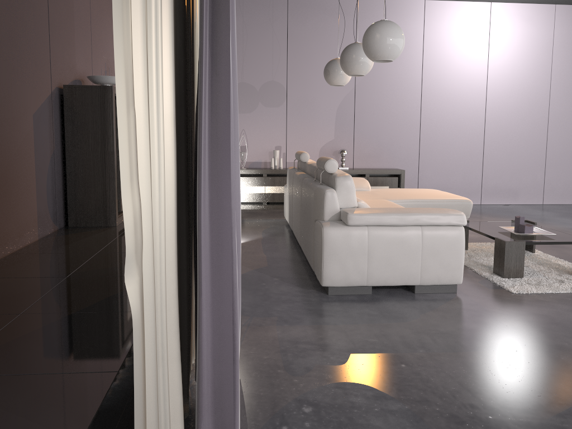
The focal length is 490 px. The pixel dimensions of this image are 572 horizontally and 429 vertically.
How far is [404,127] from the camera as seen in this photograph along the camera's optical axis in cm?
735

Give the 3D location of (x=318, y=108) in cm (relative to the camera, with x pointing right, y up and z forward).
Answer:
(48, 119, 722)

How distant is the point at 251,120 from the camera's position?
715cm

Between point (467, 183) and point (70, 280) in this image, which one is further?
point (467, 183)

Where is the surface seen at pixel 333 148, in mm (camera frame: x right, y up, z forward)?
(696, 615, 7293)

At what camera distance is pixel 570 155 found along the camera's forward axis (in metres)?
7.62

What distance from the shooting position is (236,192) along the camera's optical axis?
1.67 metres

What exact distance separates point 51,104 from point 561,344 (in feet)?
11.6

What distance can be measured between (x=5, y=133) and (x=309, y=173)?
2498 mm

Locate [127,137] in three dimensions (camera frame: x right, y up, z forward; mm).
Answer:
(-324, 108, 1008)

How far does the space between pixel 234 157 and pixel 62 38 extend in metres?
2.82

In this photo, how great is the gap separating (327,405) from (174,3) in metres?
1.51

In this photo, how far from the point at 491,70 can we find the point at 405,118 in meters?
1.47

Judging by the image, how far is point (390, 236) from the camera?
3.12 m

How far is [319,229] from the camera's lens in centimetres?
317

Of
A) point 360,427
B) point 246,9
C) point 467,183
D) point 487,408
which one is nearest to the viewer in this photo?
point 360,427

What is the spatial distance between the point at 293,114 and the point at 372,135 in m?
1.21

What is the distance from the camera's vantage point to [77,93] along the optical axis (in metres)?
3.71

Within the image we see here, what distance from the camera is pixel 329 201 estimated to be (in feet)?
10.6

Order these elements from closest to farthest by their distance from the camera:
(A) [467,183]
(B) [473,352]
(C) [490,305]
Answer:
1. (B) [473,352]
2. (C) [490,305]
3. (A) [467,183]

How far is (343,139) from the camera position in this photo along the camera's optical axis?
23.9 ft

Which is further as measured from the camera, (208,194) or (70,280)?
(70,280)

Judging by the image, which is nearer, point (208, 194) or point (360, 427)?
point (208, 194)
